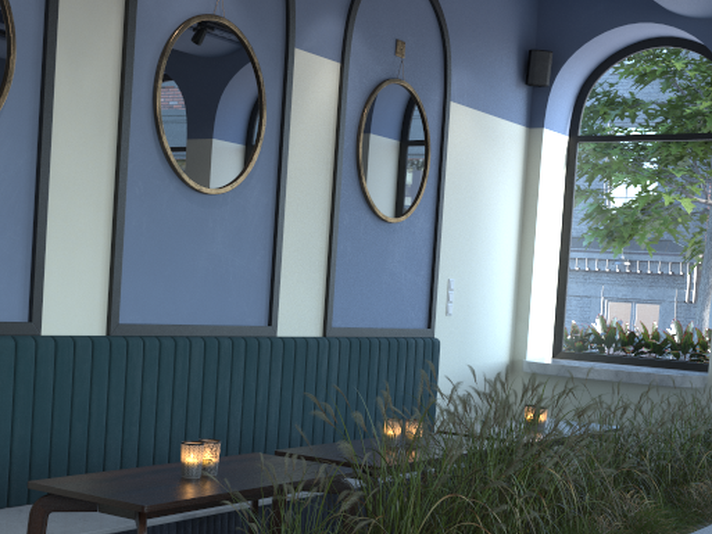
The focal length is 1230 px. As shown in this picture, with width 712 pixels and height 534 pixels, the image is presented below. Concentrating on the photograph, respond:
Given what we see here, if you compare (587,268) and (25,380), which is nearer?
(25,380)

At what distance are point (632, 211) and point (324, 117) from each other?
3.29 meters

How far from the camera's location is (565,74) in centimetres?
918

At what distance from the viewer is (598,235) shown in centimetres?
939

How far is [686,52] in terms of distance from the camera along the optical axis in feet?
29.9

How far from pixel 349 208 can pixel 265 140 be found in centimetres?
90

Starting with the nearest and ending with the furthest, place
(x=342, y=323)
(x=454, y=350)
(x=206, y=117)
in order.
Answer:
1. (x=206, y=117)
2. (x=342, y=323)
3. (x=454, y=350)

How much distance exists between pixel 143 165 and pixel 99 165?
0.29 meters

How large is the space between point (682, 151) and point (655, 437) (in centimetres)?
400

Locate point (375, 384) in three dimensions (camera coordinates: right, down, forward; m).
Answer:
(0.11, 0.70, 7.31)

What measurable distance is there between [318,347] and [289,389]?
35cm

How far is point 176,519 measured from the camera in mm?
4950

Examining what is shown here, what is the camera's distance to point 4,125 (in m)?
4.87

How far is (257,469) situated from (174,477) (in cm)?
41

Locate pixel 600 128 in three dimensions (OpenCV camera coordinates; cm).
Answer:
(181, -102, 943)

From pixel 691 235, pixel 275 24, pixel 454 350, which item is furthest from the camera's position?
pixel 691 235

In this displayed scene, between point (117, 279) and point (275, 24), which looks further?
point (275, 24)

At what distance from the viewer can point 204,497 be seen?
375cm

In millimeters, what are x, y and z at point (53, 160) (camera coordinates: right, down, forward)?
(-1265, -448, 5103)

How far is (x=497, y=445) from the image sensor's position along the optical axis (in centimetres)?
419

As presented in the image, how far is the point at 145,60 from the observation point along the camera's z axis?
5.57 m

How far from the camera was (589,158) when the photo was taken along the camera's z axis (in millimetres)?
9457

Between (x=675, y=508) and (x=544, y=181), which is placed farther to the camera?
(x=544, y=181)
